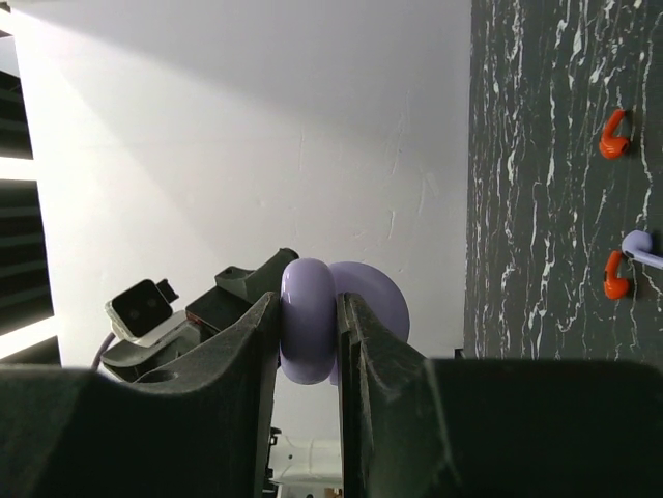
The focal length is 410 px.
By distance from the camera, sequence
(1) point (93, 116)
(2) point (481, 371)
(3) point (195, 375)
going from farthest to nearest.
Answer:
(1) point (93, 116), (3) point (195, 375), (2) point (481, 371)

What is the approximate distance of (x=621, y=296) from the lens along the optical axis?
264mm

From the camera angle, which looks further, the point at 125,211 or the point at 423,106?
the point at 125,211

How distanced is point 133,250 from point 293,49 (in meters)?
0.544

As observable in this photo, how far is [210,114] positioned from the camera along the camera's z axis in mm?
828

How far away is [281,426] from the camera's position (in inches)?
34.92

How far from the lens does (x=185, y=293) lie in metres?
0.897

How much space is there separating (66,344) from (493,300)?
0.943 meters

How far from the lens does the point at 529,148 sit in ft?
1.454

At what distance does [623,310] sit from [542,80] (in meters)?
0.252

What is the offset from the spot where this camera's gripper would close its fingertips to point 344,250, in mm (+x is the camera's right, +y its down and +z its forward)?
(33, -22, 696)

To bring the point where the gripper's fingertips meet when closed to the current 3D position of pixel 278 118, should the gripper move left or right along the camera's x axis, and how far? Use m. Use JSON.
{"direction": "left", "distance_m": 0.100}

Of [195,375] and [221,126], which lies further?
[221,126]

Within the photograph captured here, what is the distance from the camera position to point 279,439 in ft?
2.047

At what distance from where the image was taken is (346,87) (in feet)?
2.602

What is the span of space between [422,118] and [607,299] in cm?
57.4

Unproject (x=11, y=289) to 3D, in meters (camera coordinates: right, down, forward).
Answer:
(-1.624, 0.188, 2.042)

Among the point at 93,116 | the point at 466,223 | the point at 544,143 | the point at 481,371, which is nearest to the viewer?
the point at 481,371

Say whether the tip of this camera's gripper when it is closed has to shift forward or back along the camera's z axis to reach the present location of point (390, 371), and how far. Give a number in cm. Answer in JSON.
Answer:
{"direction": "back", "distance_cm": 7.5}

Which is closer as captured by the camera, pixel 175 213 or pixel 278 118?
pixel 278 118

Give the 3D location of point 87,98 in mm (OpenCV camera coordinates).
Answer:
(-515, -325, 848)

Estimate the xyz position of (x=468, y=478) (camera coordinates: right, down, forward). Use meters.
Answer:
(0.010, 0.017, 0.031)

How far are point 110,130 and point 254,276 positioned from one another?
72.0 cm

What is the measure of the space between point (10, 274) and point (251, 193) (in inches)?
74.14

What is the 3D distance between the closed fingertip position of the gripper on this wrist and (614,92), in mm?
277

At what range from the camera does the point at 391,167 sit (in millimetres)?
807

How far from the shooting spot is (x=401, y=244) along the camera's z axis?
82.7 cm
